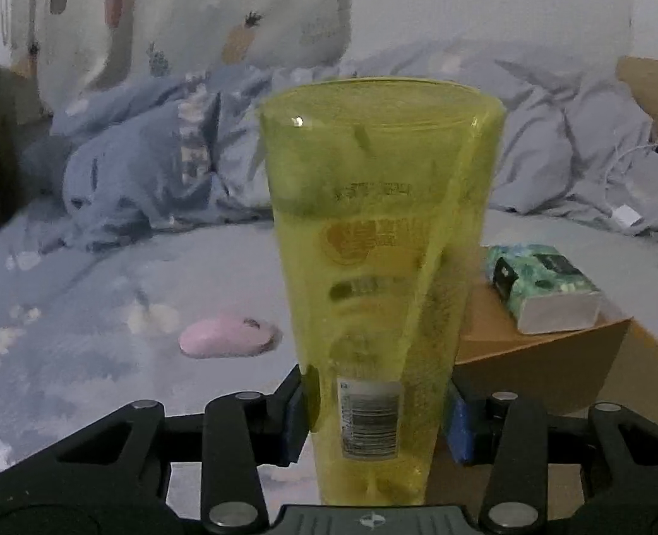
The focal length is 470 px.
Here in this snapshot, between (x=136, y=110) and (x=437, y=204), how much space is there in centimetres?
121.5

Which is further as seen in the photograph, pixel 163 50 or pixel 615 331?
pixel 163 50

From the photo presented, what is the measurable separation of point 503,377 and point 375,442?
25.8 centimetres

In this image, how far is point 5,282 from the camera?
27.04 inches

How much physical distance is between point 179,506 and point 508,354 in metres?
0.284

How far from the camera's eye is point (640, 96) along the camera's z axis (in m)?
1.209

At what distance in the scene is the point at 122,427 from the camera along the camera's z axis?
8.6 cm

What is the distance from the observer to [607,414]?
85 millimetres

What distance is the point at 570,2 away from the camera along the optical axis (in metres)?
1.220

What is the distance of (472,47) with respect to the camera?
111.8cm

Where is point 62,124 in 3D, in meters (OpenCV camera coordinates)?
(-0.739, -0.386, 1.105)

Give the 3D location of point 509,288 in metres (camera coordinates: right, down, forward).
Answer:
(0.193, 0.023, 0.481)

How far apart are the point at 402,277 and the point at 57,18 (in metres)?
1.590

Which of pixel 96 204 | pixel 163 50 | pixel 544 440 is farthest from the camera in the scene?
pixel 163 50

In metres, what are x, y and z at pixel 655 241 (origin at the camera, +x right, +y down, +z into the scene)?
(0.662, -0.053, 0.795)

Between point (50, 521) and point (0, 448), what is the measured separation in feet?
1.487

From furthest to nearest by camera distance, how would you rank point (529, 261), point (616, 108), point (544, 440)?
point (616, 108) > point (529, 261) > point (544, 440)

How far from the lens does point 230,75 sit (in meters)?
1.219

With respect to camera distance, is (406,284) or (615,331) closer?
(406,284)

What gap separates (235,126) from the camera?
0.975 meters

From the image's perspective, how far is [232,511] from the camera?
62mm

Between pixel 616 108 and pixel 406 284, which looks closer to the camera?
pixel 406 284

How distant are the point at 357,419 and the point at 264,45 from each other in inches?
52.81
